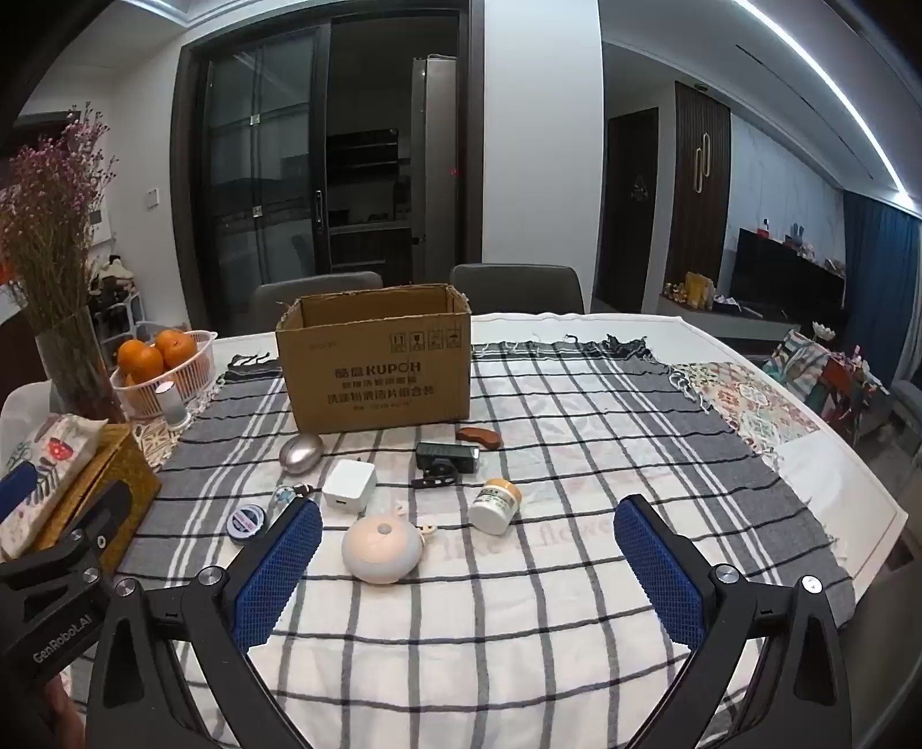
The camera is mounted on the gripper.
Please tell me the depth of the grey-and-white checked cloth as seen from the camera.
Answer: 227 mm
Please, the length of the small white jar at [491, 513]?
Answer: 52 mm
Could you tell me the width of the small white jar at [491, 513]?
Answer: 37 mm
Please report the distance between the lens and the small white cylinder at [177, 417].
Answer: 433 mm
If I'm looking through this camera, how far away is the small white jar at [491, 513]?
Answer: 302 mm
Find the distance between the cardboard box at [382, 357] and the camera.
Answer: 399 mm
